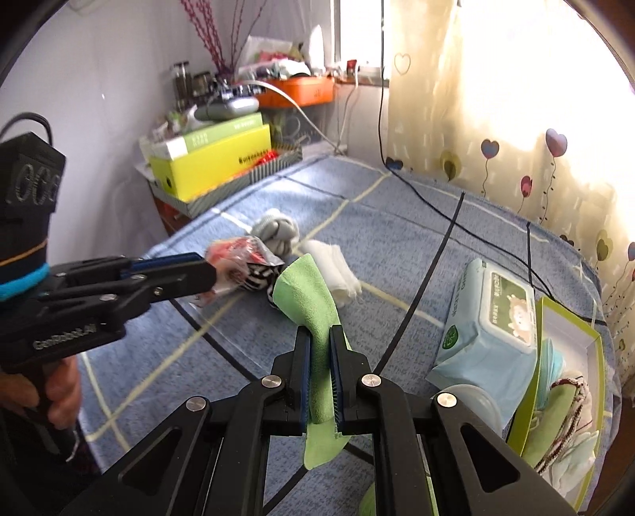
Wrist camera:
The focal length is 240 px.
Which lies at a shorter distance from the camera: point <165, 414> or point <256, 307>?
=> It looks like point <165, 414> is nearer.
depth of point <291, 87>
=> 0.478 m.
Point <248, 407> to point <256, 307>, how far?
=> ~0.201 m
More than 0.3 m between the camera and point <187, 395>?
=> no
Camera-to-point <414, 266> range?
=> 0.300 m, roughly.
What distance separates point <248, 407> from the camera?
=> Looks like 0.065 m.
How far from point <187, 395> is point <485, 384>?
=> Roughly 0.264 m.
Report the depth value at point <485, 384>.
=> 0.147 m from the camera.
